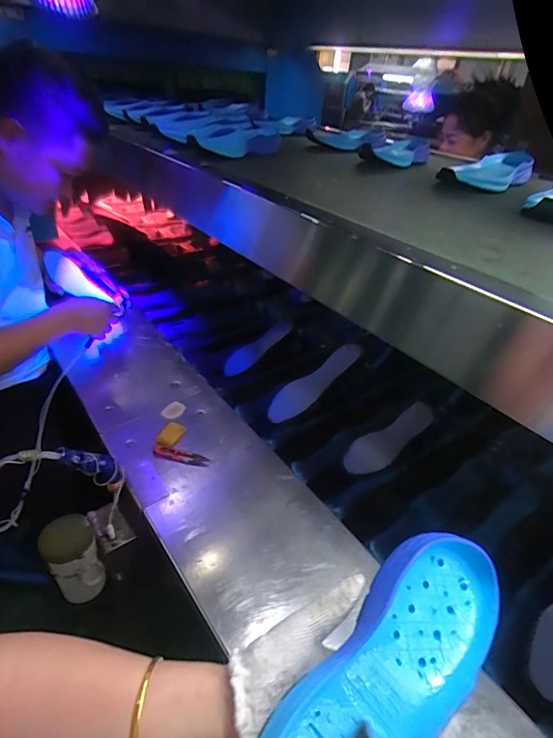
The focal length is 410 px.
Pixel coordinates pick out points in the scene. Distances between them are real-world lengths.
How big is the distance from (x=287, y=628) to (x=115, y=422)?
583 mm

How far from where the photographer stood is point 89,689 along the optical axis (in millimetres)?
290

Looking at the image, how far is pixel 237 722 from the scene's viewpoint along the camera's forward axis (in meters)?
0.27

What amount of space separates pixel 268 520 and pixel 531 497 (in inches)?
19.63

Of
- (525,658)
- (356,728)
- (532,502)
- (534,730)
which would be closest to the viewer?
(356,728)

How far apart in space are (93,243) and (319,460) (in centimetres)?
148.5

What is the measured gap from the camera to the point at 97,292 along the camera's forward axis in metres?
1.04

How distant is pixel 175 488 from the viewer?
675 millimetres

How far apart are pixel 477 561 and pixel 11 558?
4.200 ft

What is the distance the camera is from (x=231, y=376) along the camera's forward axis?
103.4 centimetres

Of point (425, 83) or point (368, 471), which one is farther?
point (425, 83)

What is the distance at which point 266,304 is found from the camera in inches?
54.26

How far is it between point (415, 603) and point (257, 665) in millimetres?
128

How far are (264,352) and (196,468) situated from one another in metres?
0.41

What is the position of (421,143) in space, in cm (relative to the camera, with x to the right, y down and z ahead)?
(35.5, -55.0, 100.4)

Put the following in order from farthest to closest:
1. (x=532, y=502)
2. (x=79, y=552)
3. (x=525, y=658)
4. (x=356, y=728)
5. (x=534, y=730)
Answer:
(x=532, y=502), (x=79, y=552), (x=525, y=658), (x=534, y=730), (x=356, y=728)

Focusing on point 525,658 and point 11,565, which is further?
point 11,565

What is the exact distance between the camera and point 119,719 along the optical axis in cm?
28.0

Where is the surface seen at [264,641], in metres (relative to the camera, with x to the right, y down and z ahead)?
(-0.009, 0.201, 0.305)

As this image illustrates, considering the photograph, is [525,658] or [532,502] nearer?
[525,658]

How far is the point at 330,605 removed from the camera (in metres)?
0.31

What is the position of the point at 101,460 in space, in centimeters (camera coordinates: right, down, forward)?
(-26.0, 13.7, 61.4)

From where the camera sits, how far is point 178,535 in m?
0.61
